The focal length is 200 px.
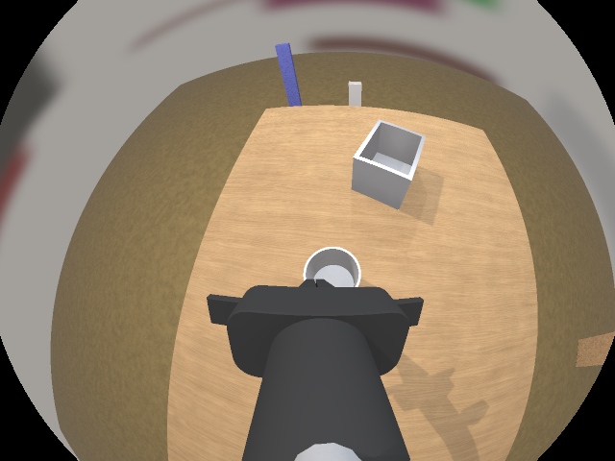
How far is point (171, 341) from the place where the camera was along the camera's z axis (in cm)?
100.5

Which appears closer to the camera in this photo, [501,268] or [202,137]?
[501,268]

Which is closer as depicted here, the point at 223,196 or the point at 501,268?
the point at 501,268

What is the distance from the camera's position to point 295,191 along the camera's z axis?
0.413 m

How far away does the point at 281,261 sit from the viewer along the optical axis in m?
0.349

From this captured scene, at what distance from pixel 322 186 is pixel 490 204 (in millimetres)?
406

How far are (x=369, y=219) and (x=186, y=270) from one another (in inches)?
52.23

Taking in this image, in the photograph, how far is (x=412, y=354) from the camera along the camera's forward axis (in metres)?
0.246

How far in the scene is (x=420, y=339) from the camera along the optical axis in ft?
0.837

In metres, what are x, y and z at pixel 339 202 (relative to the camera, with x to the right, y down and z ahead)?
(0.062, -0.055, 0.386)

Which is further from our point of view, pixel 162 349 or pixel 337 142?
pixel 162 349

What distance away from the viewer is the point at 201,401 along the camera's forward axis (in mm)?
242

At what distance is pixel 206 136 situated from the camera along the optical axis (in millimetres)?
1944

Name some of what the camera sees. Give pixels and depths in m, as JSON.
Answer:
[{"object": "mug", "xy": [333, 267], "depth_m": 0.328}, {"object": "bin", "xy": [391, 155], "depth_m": 0.412}]

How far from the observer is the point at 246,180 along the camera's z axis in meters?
0.449

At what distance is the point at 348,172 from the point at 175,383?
578 millimetres

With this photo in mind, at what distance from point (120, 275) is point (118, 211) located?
944 millimetres

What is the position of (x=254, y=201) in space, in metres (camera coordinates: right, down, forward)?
(-0.113, -0.062, 0.417)
